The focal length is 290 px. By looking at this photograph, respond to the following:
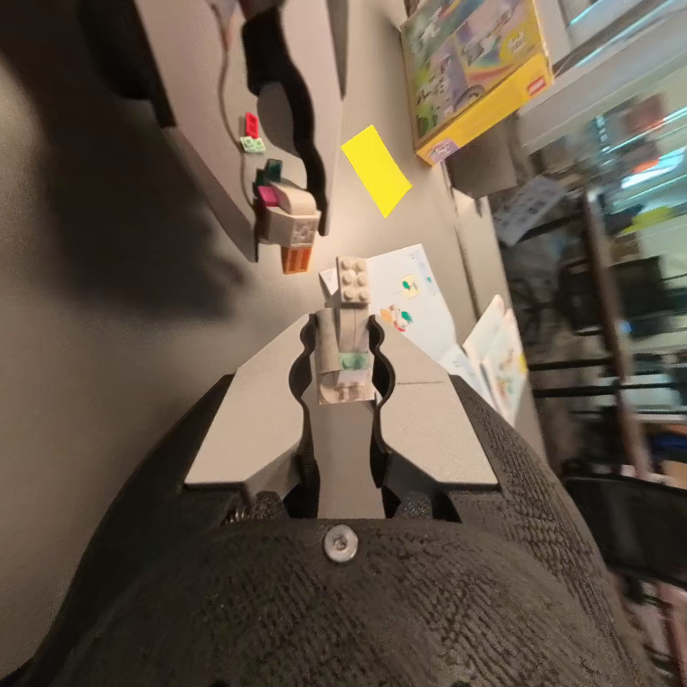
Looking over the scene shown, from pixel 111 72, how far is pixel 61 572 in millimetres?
186

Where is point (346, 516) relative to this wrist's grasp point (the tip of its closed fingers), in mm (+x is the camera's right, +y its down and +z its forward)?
(2, 135, 49)

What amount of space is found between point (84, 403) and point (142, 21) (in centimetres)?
13.7

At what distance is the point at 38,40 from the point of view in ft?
0.431

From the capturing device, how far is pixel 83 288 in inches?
4.98

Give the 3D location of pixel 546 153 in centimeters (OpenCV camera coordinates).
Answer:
(315.0, -293.9, 446.3)

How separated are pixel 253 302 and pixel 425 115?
1.152 ft

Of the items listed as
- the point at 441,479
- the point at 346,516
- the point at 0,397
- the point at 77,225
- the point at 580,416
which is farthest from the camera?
the point at 580,416

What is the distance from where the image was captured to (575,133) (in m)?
4.373

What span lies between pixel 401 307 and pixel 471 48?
0.995ft

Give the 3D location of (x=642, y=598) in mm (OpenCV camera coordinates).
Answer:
(2302, 1965, 2222)

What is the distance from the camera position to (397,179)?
0.329 metres

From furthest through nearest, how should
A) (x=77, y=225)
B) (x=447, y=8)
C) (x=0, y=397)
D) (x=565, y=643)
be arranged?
(x=447, y=8)
(x=77, y=225)
(x=0, y=397)
(x=565, y=643)

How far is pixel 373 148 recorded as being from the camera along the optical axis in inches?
12.03

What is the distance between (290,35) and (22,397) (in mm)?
176

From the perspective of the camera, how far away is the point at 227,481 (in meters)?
0.064

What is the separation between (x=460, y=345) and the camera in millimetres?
368

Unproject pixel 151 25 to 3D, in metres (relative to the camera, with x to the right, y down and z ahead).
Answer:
(-0.061, -0.101, 0.092)

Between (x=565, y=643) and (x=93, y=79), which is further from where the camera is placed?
(x=93, y=79)

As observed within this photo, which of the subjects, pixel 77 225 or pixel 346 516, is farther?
pixel 346 516

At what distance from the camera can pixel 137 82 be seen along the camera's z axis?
0.329ft

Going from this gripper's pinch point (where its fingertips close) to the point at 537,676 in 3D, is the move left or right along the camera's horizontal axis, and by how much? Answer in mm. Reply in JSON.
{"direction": "right", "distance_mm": 25}

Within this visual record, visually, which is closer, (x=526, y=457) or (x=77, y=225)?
(x=526, y=457)

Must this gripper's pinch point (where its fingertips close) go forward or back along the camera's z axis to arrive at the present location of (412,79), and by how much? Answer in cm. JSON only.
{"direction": "forward", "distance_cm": 22.4}

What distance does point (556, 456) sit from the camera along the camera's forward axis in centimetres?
291.8

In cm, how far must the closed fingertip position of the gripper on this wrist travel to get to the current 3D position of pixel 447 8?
44.9

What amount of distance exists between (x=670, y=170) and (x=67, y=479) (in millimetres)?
7456
